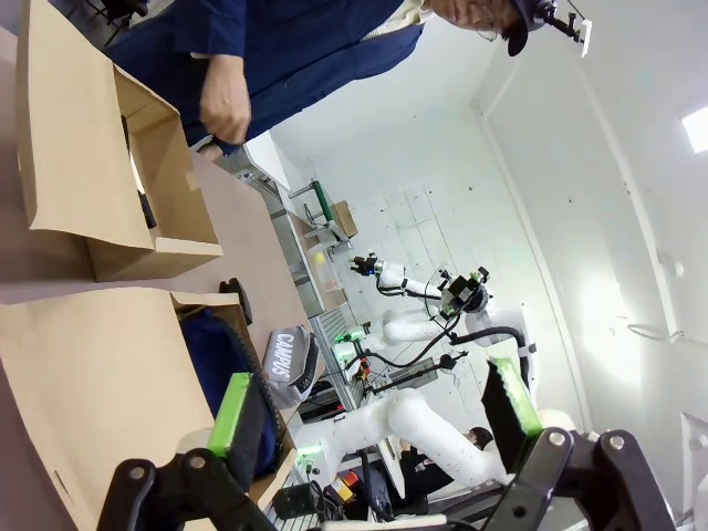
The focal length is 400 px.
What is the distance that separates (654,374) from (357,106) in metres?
3.01

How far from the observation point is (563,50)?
2.05m

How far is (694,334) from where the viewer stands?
172.9 cm

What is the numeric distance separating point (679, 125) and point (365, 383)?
245.0 centimetres

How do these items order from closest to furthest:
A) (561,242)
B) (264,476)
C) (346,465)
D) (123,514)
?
1. (123,514)
2. (264,476)
3. (346,465)
4. (561,242)

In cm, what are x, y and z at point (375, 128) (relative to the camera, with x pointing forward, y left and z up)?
(342.7, -19.5, 127.1)

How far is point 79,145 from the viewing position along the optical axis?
0.828 ft

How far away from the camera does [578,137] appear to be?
2.33m

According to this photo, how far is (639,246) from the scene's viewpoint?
208.8 centimetres

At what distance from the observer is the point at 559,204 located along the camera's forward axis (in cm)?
287.7

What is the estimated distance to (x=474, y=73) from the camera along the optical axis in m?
3.00

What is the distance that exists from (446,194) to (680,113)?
2.25 m

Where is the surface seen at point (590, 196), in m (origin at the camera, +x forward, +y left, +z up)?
(2.449, -1.660, 0.527)

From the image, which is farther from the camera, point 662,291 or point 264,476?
point 662,291

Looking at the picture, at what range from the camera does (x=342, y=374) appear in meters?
2.10

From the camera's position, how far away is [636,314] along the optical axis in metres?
2.30

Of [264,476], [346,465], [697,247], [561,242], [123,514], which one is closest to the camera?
[123,514]

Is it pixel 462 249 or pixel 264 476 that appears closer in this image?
pixel 264 476

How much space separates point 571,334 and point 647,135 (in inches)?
84.62

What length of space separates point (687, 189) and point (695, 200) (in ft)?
0.24

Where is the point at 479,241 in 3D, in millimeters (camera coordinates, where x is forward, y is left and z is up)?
(3473, -1127, 266)

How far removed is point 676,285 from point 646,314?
0.44 m
